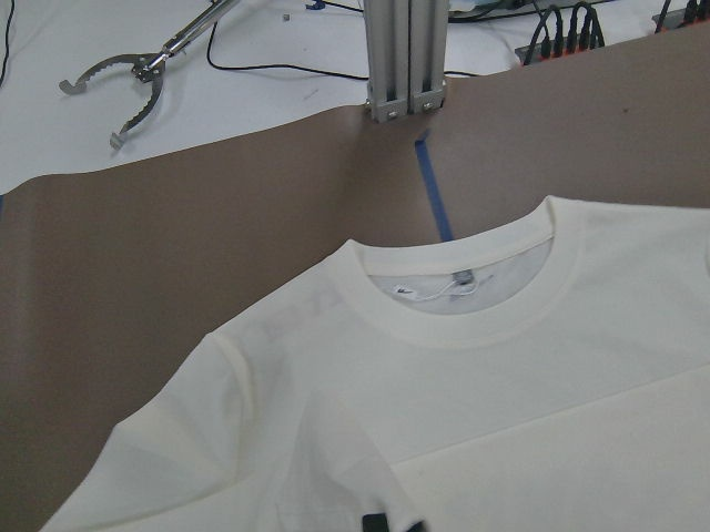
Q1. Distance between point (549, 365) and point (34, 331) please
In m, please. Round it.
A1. approx. 0.41 metres

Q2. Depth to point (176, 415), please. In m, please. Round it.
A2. approx. 0.38 metres

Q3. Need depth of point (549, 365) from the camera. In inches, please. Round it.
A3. approx. 15 inches

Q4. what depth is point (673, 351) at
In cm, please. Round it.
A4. approx. 36 centimetres

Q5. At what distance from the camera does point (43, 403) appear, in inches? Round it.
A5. approx. 16 inches

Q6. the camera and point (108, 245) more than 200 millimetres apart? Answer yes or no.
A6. yes

